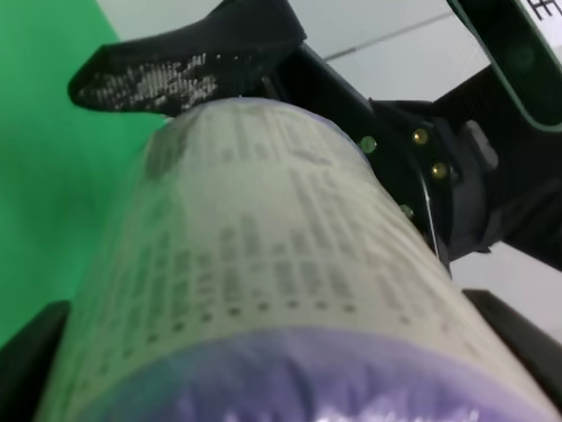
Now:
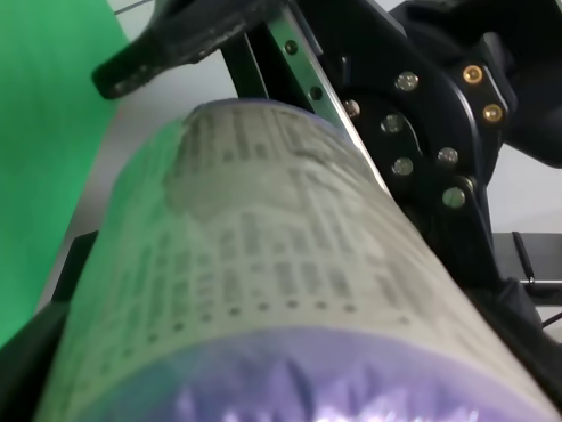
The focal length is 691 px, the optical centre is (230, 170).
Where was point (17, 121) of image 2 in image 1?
[70, 225]
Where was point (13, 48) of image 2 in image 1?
[70, 155]
